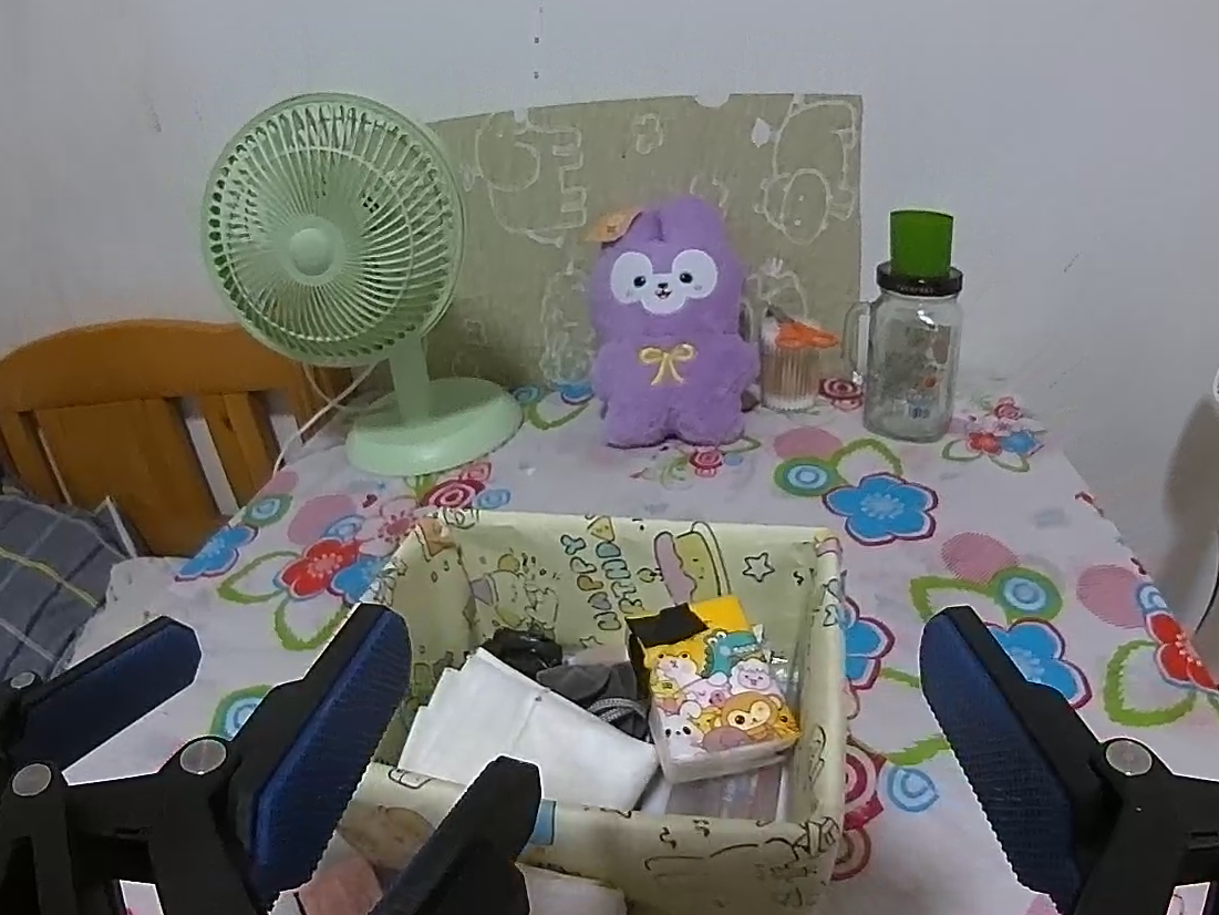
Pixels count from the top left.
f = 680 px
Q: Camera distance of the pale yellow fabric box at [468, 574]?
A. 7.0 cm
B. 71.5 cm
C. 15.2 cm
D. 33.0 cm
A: D. 33.0 cm
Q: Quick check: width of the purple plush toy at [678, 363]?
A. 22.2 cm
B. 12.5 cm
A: B. 12.5 cm
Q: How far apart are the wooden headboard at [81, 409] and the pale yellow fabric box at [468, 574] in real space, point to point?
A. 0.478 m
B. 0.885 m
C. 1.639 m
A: B. 0.885 m
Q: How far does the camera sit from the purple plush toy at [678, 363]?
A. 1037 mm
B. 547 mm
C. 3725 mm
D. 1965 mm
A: B. 547 mm
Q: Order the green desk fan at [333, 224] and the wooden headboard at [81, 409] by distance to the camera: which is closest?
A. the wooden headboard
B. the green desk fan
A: B. the green desk fan
